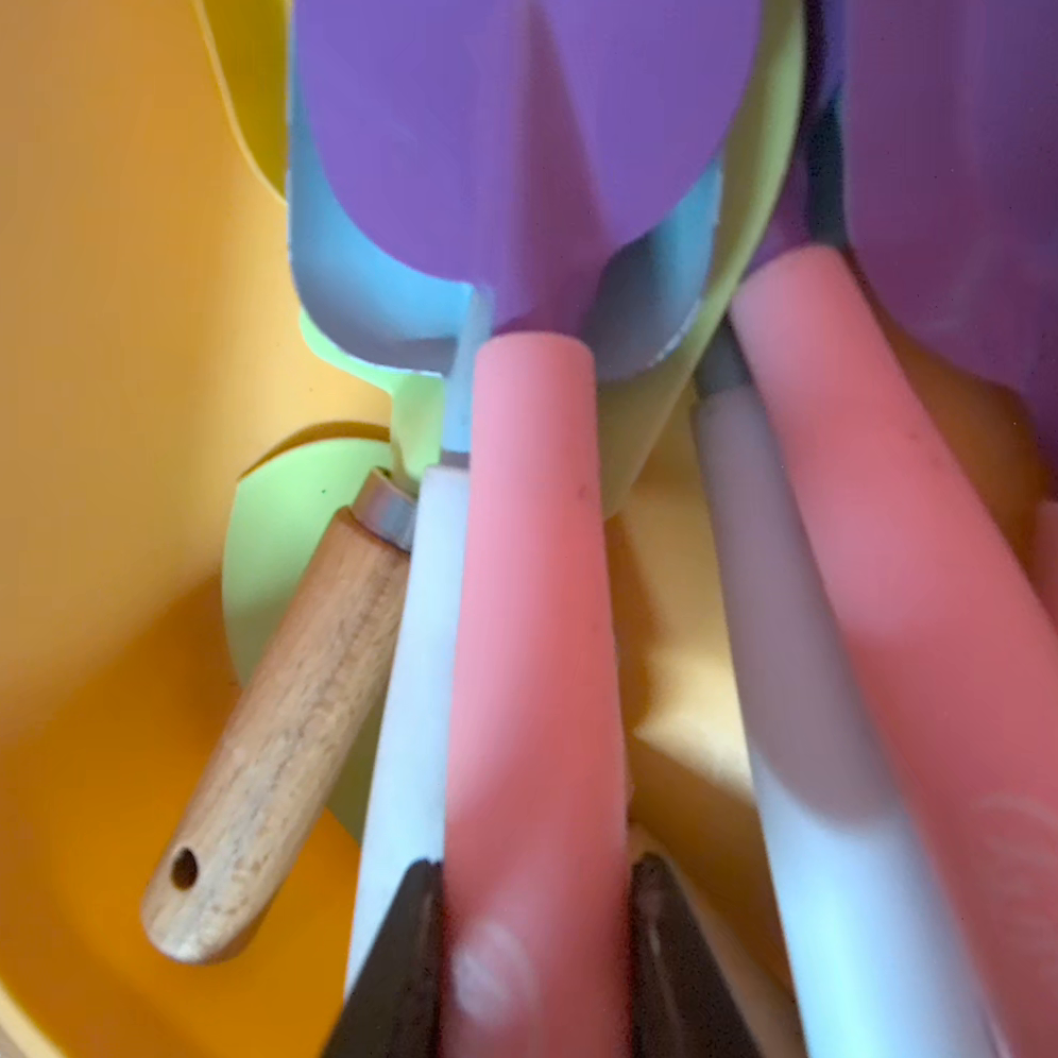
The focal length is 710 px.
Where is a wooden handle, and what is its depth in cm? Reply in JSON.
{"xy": [318, 682], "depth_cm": 13.8}
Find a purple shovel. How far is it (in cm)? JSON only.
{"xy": [523, 18], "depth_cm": 9.7}
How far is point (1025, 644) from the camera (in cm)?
8.4
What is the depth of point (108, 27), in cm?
12.8
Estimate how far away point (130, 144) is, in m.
0.139
